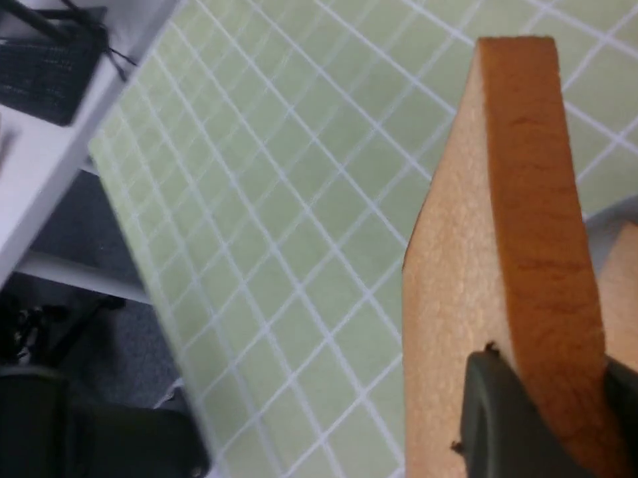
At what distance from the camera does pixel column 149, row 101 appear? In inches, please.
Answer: Seen from the camera, pixel column 149, row 101 lies at a depth of 28.3in.
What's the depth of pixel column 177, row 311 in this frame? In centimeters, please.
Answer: Pixel column 177, row 311 has a depth from the camera of 54.0cm.
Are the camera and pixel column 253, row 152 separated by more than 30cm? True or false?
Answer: true
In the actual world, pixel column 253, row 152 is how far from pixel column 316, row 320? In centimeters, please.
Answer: Measured in 3D, the distance from pixel column 253, row 152 to pixel column 316, row 320 is 19.0cm.
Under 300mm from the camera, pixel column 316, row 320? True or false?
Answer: false
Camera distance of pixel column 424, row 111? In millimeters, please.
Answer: The z-distance from the camera to pixel column 424, row 111 is 421mm.
